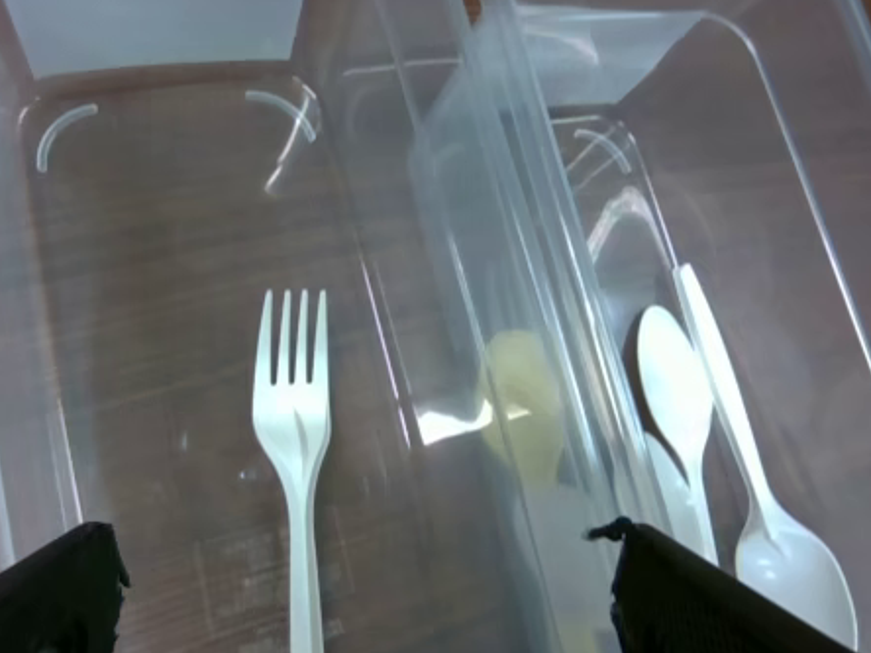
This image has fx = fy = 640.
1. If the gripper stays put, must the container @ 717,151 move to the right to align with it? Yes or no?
no
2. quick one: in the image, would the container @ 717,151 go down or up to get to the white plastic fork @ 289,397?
down
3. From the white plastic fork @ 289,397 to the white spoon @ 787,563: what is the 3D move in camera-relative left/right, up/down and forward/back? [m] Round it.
0.20 right, 0.07 down, 0.03 forward
